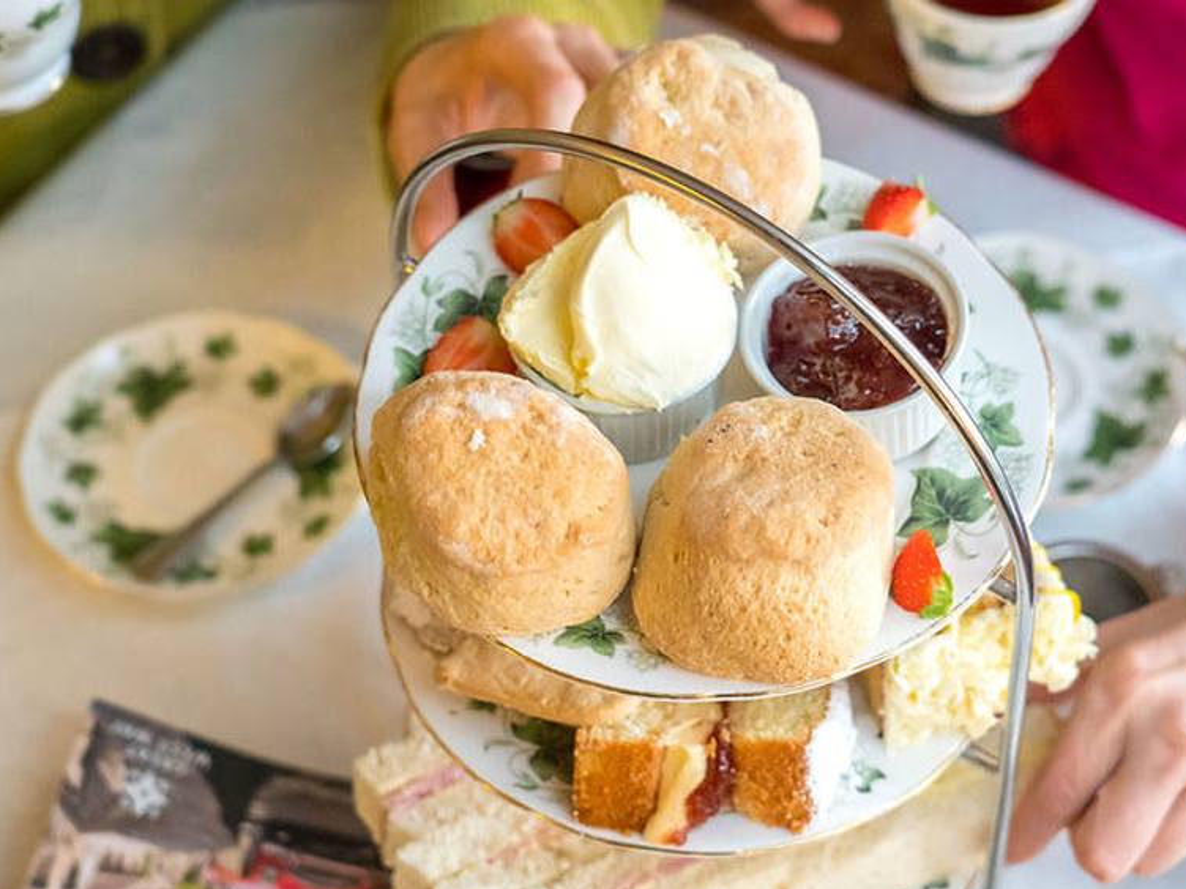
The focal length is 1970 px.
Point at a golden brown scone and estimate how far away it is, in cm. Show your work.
Location: (768, 543)
Edges: (716, 673), (822, 402)
Size in pixels = sqrt((822 - 716)^2 + (673 - 402)^2) = 291 px
Physical size: about 7.5 cm
Distance from the camera = focal length * physical size / size in pixels = 1970 * 7.5 / 291 = 50.8 cm
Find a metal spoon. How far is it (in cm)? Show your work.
Location: (290, 448)
Edges: (136, 577), (355, 390)
Size in pixels = sqrt((355 - 136)^2 + (577 - 390)^2) = 288 px
Physical size: about 11.8 cm
Distance from the camera = focal length * physical size / size in pixels = 1970 * 11.8 / 288 = 80.7 cm
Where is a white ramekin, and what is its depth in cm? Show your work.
Location: (874, 251)
Edges: (779, 259), (945, 421)
Size in pixels = sqrt((945 - 779)^2 + (421 - 259)^2) = 232 px
Physical size: about 6.4 cm
Distance from the camera = focal length * physical size / size in pixels = 1970 * 6.4 / 232 = 54.3 cm
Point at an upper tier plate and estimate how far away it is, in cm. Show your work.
Location: (918, 479)
Edges: (363, 393), (1052, 462)
Size in pixels = sqrt((1052 - 363)^2 + (462 - 393)^2) = 692 px
Physical size: about 19.2 cm
Distance from the camera = focal length * physical size / size in pixels = 1970 * 19.2 / 692 = 54.7 cm
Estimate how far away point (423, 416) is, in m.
0.505
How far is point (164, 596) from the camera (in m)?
0.775
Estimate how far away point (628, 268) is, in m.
0.511
